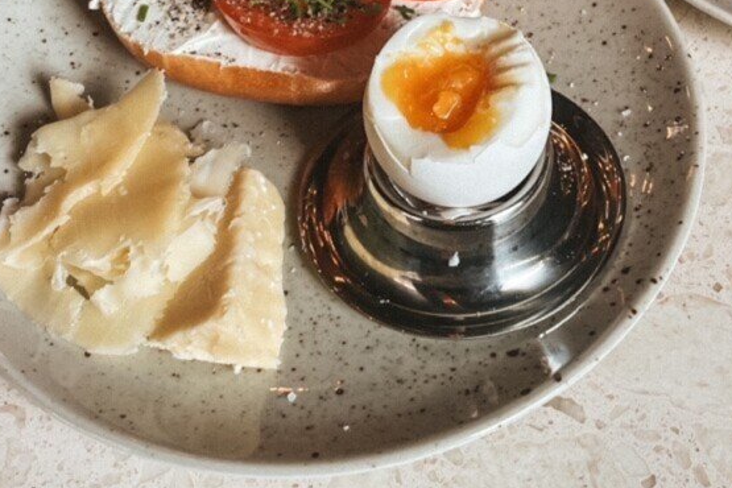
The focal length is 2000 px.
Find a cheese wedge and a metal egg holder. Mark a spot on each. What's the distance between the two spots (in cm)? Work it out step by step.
Cheese wedge: at (139, 235), depth ≈ 53.3 cm
Metal egg holder: at (464, 244), depth ≈ 55.0 cm
Offset across the image ≈ 8.7 cm
Depth offset = 55.0 - 53.3 = 1.7 cm
Distance = √(offset across the image² + depth offset²) = √(8.7² + 1.7²) = 8.9 cm
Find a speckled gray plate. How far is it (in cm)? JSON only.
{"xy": [326, 342], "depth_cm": 53.7}
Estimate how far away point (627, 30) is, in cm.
59.5
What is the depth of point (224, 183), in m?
0.559
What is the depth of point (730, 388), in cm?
53.9
